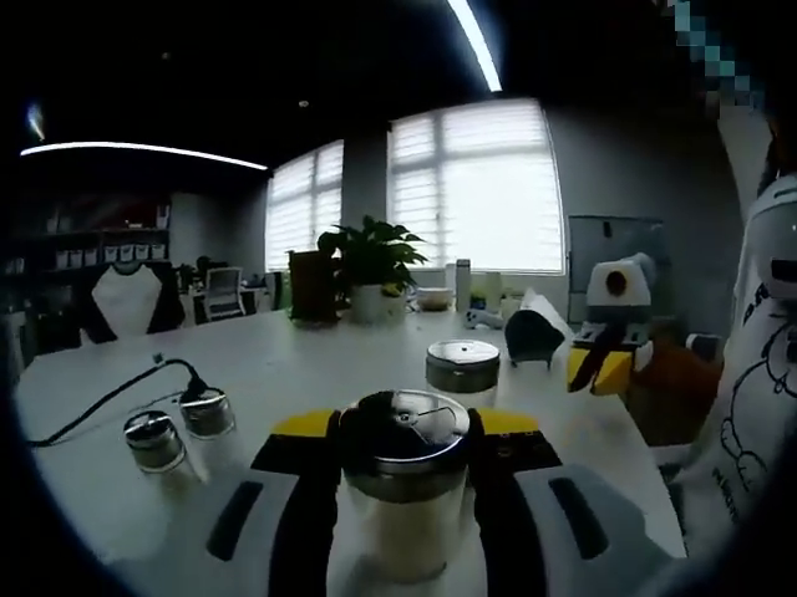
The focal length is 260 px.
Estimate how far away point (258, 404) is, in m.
0.304
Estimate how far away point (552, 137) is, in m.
1.815
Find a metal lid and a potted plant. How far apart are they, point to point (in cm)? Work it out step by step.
Metal lid: at (461, 366), depth ≈ 16.7 cm
Potted plant: at (375, 258), depth ≈ 87.8 cm
Offset in the image plane ≈ 22.6 cm
Depth offset = 87.8 − 16.7 = 71.1 cm
Total distance = √(offset in the image plane² + depth offset²) = √(22.6² + 71.1²) = 74.6 cm
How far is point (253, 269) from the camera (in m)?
3.897
